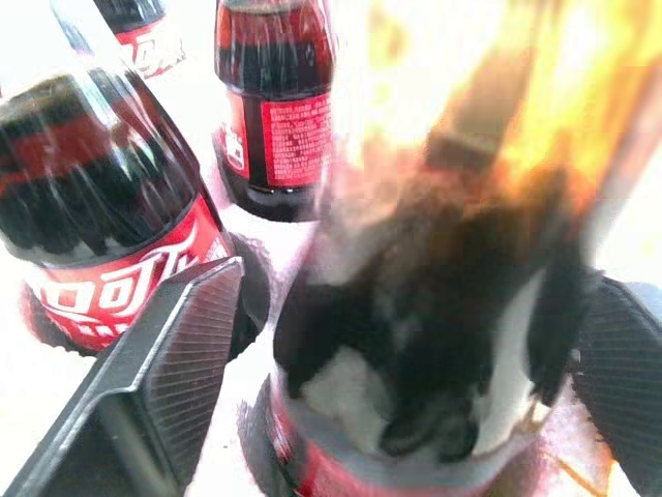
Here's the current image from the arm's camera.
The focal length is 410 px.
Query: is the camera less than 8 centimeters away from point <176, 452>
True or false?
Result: true
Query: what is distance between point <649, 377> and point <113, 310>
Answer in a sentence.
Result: It comes to 11.5 centimeters.
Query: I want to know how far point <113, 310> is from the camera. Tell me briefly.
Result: Maybe 10.3 centimeters.
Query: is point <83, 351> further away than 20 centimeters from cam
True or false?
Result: false
